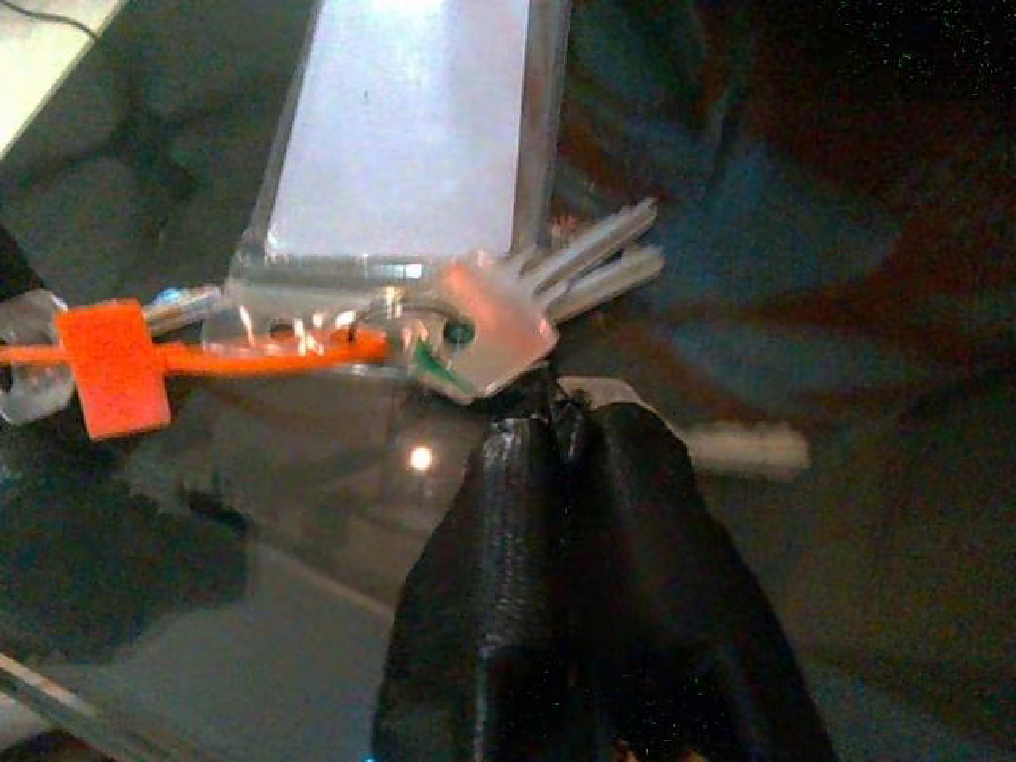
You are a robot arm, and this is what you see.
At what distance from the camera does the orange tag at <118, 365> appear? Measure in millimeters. Roughly 116 mm.
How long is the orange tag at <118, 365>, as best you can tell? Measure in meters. Roughly 0.024 m.
